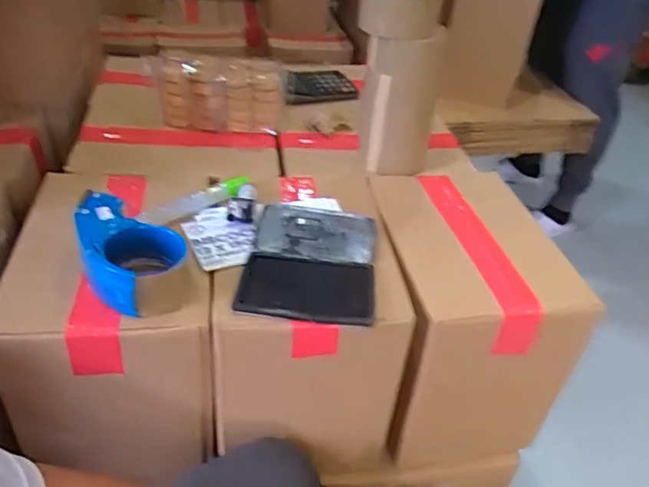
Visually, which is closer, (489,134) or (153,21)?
(489,134)

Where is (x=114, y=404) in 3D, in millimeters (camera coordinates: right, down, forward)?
(-222, 170, 597)

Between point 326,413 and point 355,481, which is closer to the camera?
point 326,413

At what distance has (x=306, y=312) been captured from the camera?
555 millimetres

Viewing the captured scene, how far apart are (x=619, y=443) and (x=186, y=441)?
1.377 meters

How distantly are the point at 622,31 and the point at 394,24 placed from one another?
1092 millimetres

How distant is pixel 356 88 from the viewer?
979 mm

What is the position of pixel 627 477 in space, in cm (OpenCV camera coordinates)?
(82.3, 63.4, 153.0)

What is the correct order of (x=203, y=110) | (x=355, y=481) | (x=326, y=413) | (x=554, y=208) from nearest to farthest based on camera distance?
(x=326, y=413) < (x=355, y=481) < (x=203, y=110) < (x=554, y=208)

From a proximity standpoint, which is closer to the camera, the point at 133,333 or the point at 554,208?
the point at 133,333

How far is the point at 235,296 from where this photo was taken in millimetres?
564

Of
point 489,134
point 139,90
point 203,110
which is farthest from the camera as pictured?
point 489,134

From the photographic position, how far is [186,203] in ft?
2.173

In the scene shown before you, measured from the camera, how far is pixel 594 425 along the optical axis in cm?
158.6

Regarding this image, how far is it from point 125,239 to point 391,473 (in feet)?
1.493

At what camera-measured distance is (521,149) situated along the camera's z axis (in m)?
1.529

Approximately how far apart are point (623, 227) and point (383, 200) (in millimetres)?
1424

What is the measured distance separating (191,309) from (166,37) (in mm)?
1496

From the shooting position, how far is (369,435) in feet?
2.295

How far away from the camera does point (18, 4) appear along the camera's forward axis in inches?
37.67

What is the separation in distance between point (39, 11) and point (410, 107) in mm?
654

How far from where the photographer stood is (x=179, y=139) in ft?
2.699

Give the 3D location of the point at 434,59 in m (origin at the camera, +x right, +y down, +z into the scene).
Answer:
(0.147, -0.245, 0.753)
